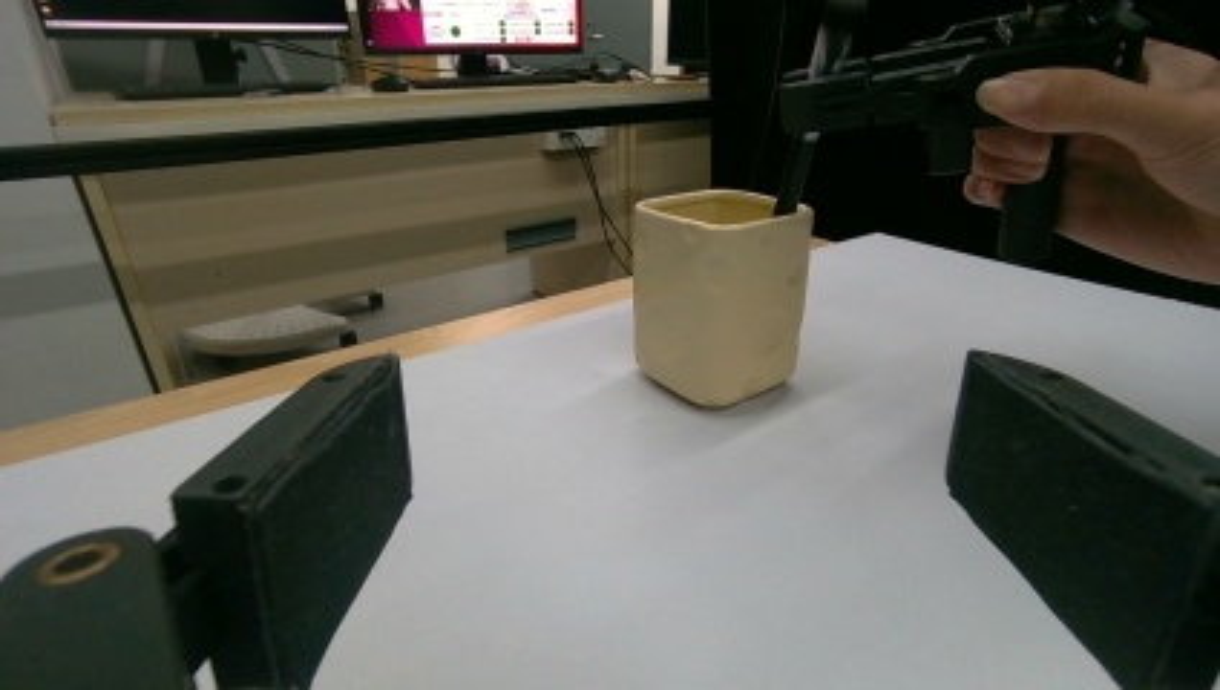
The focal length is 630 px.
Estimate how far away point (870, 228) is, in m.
1.32
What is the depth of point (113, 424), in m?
0.40
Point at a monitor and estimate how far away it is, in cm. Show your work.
Location: (473, 30)
Edges: (363, 37), (582, 37)
Span in the image = 582 − 363 = 219 px
Actual span ≈ 60.6 cm
Distance from the camera = focal length × actual span / span in the image = 630 × 60.6 / 219 = 174.3 cm
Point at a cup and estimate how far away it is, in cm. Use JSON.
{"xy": [723, 251], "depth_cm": 31.6}
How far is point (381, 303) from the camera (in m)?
2.21
